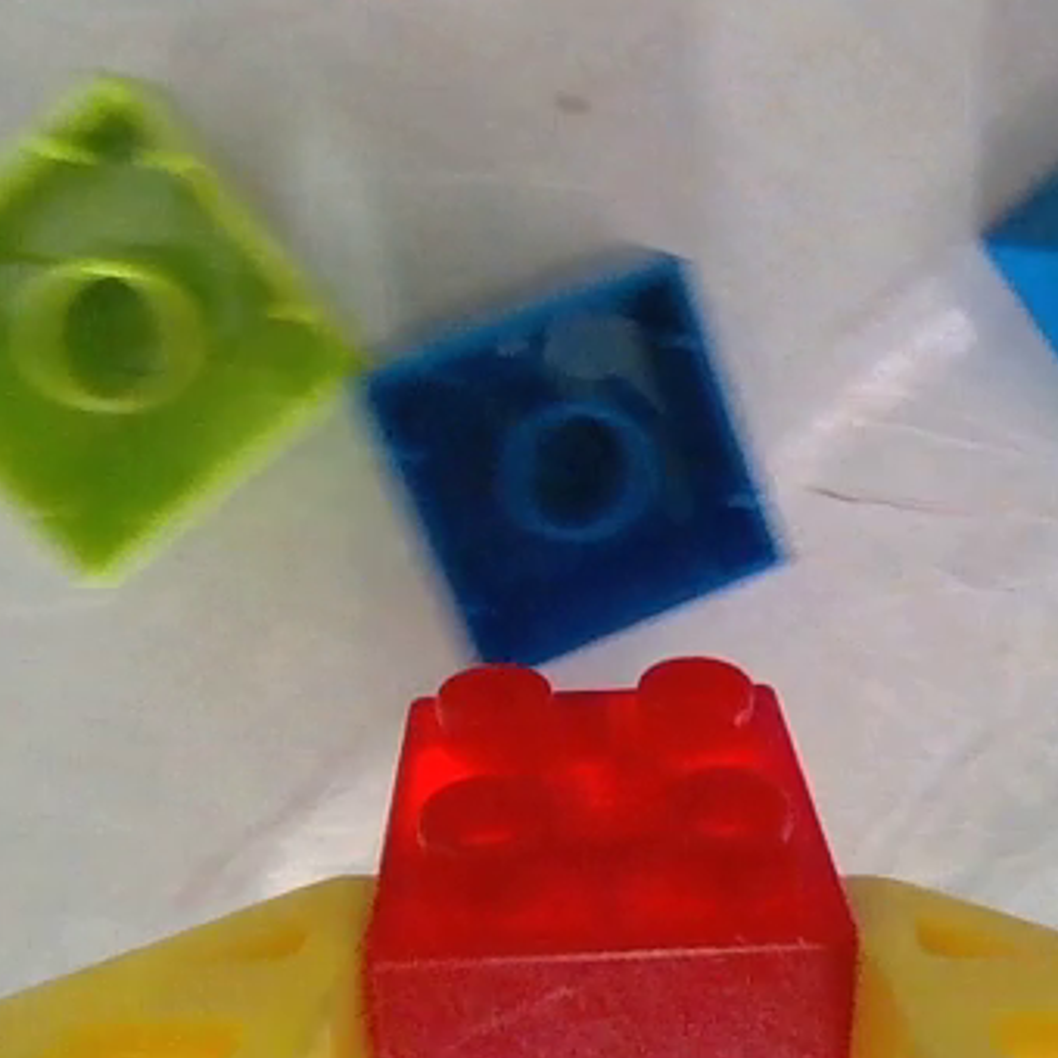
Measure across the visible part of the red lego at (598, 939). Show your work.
Actual span ≈ 3.0 cm
Edge pixels: (368, 939), (854, 939)
Span in pixels = 854 - 368 = 486 px
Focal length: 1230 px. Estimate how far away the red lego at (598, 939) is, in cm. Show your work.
Depth = focal length × actual span / span in pixels = 1230 × 3.0 / 486 = 7.6 cm
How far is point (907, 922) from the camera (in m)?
0.08
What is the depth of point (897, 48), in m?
0.13
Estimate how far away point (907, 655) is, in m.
0.15
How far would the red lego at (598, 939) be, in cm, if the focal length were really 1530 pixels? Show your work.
Depth = focal length × actual span / span in pixels = 1530 × 3.0 / 486 = 9.4 cm
